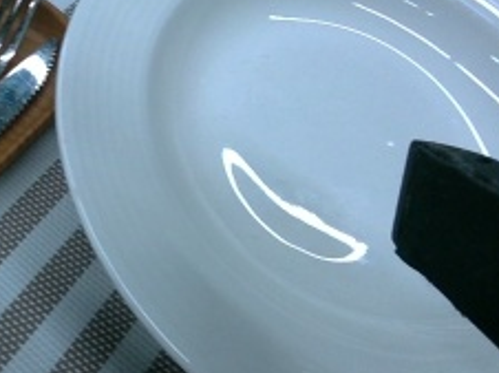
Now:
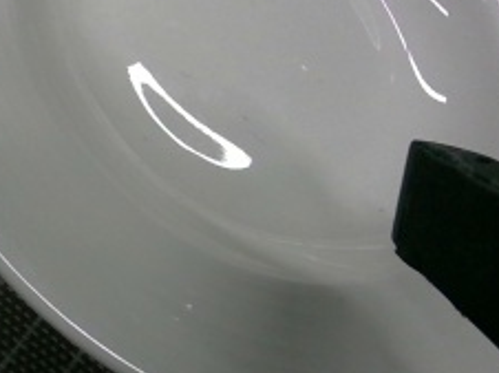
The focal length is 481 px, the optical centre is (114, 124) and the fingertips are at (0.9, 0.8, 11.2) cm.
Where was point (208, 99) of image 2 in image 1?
[304, 200]
